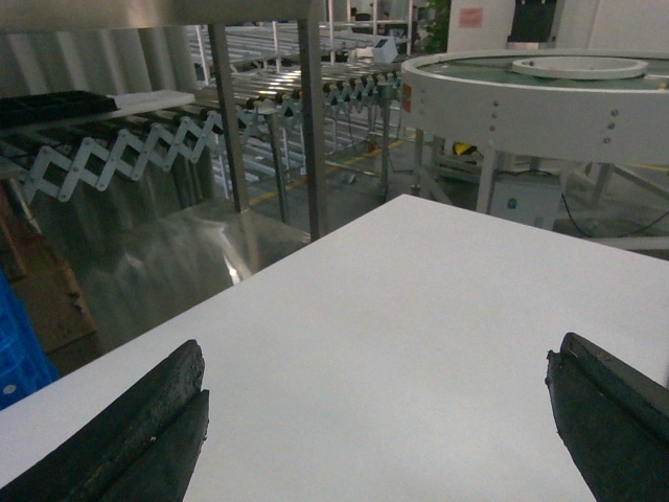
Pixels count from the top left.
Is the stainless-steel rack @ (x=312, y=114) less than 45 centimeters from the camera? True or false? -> False
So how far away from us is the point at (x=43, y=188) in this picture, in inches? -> About 45.9 inches.
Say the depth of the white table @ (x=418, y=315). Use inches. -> Looks like 20.8 inches.
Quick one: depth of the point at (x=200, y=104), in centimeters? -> Roughly 161.6 centimeters.
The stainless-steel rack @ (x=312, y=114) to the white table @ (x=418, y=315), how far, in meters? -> I'd say 0.698 meters.
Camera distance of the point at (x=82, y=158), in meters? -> 1.231 meters, roughly.
